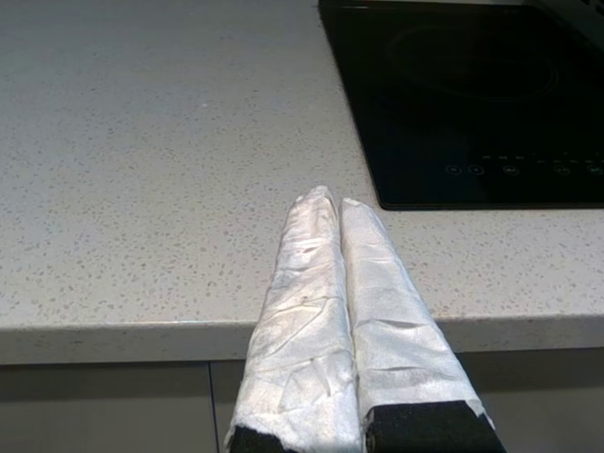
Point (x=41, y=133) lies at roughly 44.3 centimetres from the camera.
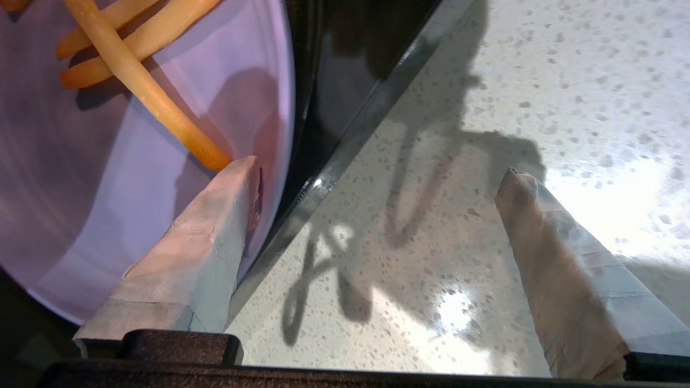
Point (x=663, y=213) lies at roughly 13.0 centimetres from the camera.
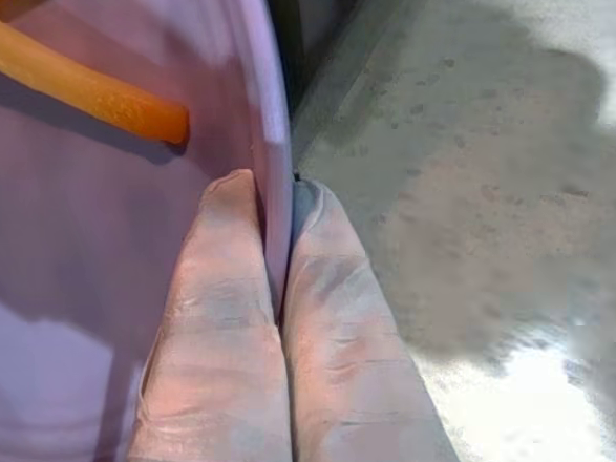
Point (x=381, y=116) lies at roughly 17.6 centimetres from the camera.
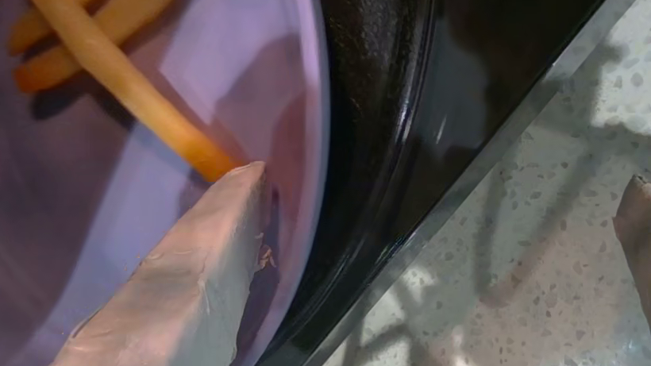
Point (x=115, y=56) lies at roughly 14.0 centimetres from the camera.
